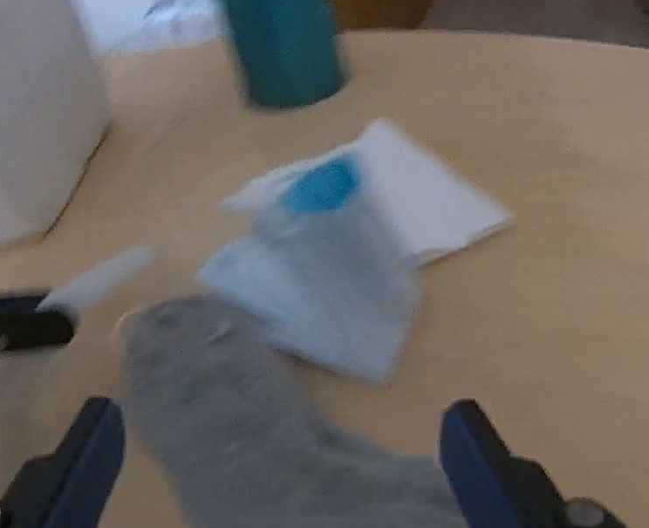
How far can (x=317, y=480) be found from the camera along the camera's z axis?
17.1 cm

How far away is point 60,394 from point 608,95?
1.275 ft

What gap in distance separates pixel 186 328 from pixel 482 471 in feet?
0.54

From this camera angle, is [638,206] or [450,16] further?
[450,16]

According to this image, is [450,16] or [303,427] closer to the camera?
[303,427]

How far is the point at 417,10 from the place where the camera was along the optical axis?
2403 mm

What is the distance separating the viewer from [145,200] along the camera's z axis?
0.33 meters

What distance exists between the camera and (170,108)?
43.5 centimetres

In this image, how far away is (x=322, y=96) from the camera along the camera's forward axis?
38.9 centimetres

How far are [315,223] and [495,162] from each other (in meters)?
0.18

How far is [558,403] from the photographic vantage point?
182 millimetres

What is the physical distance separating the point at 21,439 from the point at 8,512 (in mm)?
167

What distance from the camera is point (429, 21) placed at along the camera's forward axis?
2.49 meters

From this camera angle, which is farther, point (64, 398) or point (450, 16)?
point (450, 16)

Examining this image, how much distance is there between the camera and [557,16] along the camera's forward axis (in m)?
2.35

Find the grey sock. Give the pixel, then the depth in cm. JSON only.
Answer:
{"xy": [280, 484], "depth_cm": 17.2}

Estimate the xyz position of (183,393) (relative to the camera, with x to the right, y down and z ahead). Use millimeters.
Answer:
(-57, 52, 207)

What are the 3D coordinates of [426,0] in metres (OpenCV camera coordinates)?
(0.558, -1.373, 2.531)
